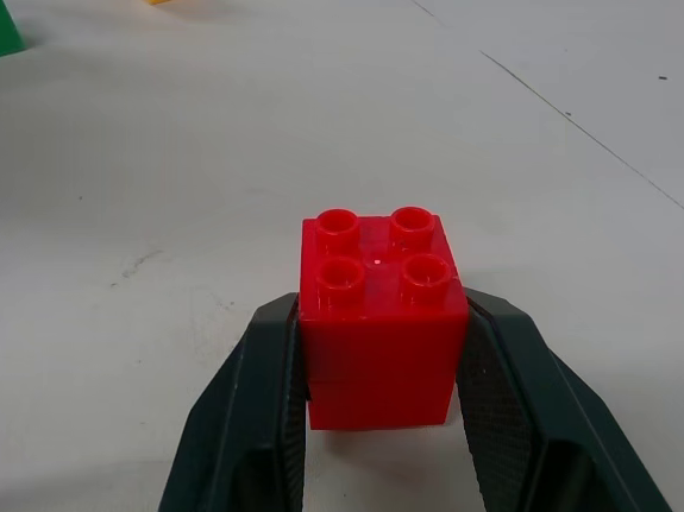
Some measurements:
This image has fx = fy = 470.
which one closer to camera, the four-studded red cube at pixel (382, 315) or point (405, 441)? The four-studded red cube at pixel (382, 315).
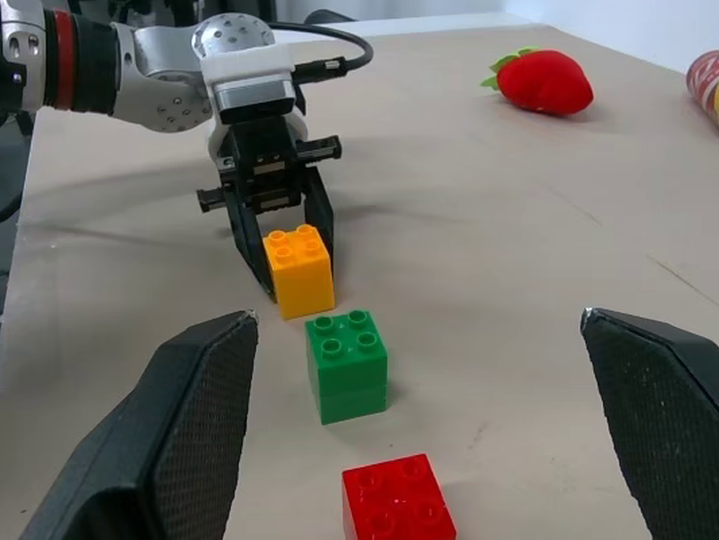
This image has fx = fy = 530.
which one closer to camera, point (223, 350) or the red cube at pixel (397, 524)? Point (223, 350).
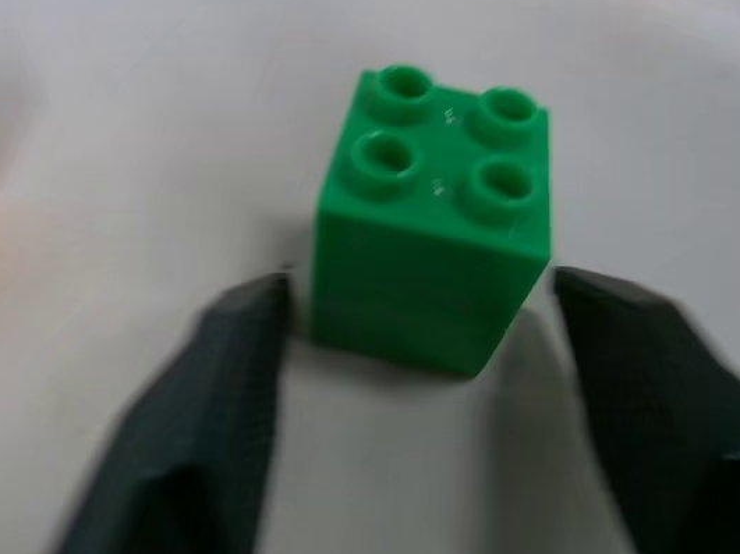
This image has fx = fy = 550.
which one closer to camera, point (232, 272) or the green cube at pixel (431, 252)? The green cube at pixel (431, 252).
